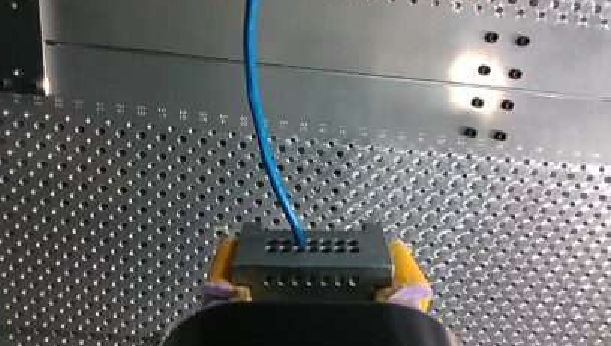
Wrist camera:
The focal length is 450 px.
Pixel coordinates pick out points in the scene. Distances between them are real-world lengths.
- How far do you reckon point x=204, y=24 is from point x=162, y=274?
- My estimate is 26.8 centimeters.
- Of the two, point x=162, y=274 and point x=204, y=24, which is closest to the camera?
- Point x=204, y=24 is nearer.
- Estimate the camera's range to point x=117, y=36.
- It's about 42.7 centimeters away.
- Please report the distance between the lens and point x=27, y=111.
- Roughly 44.7 centimeters.
